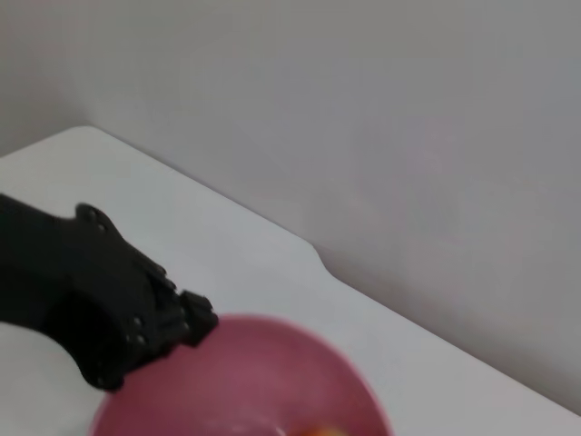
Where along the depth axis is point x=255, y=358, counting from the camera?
~395 millimetres

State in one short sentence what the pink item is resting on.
The pink bowl is on the white table.

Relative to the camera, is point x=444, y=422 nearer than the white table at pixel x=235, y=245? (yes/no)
yes

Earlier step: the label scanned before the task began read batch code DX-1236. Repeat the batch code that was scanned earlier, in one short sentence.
The batch code scanned earlier was DX-1236.

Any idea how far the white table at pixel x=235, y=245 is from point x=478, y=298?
~234 millimetres

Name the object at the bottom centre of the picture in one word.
Bowl

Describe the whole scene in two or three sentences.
A black gripper reaches in from the left over a pink bowl, which is cut off by the bottom edge of the photo. Something orange-yellow is just visible inside the bowl. The surface beneath is white, and a plain pale grey wall fills the background.

